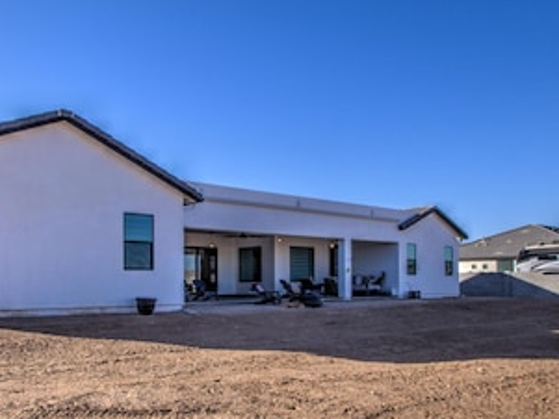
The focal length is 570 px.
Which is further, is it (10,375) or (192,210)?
(192,210)

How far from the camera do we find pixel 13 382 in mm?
6526

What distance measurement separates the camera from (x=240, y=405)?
5.79m

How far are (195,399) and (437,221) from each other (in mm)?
23260

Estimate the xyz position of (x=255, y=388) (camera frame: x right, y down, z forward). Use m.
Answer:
(-0.30, 2.16, 6.63)

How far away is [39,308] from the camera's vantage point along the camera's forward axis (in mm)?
12831

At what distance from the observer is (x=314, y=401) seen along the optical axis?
6051mm

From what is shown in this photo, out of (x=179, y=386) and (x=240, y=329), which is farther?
(x=240, y=329)

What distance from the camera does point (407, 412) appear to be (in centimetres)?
571

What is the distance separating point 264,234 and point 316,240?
4008mm

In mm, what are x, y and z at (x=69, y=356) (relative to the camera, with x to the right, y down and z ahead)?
(-3249, 2288, 8428)

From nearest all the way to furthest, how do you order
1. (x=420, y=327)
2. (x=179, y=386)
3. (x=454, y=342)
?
(x=179, y=386) < (x=454, y=342) < (x=420, y=327)

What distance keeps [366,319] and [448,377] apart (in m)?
7.19

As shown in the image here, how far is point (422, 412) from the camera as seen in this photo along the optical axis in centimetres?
573

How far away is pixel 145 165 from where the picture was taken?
1459cm

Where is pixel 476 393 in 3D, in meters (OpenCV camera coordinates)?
(2.32, 2.21, 6.70)

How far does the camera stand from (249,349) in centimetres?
974

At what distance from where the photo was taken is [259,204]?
20.3 meters

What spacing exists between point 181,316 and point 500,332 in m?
7.78

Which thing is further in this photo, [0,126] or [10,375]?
[0,126]

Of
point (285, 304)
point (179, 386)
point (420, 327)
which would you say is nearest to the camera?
point (179, 386)

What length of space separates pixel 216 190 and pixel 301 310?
17.3 ft

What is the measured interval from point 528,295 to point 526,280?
0.80m
